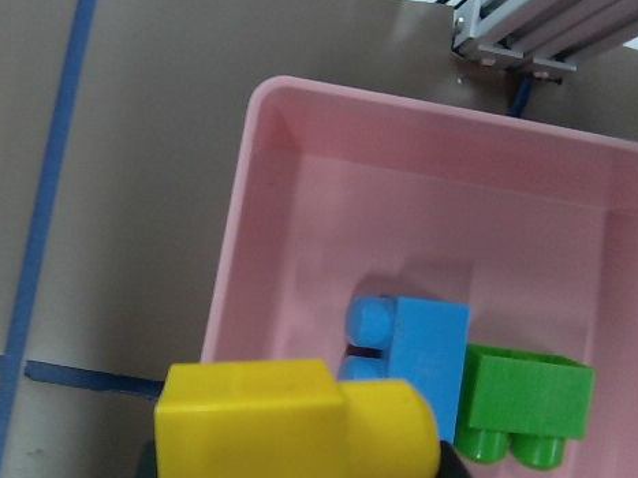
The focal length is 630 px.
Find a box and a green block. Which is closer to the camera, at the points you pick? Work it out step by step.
Box: pixel (547, 227), depth ≈ 36.1 cm
Green block: pixel (526, 400), depth ≈ 32.1 cm
Depths: 32.1 < 36.1
Answer: green block
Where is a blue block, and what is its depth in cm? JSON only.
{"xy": [420, 333], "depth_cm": 31.8}
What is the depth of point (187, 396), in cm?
13.0
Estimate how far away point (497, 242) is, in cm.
35.9
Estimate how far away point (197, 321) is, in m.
0.345
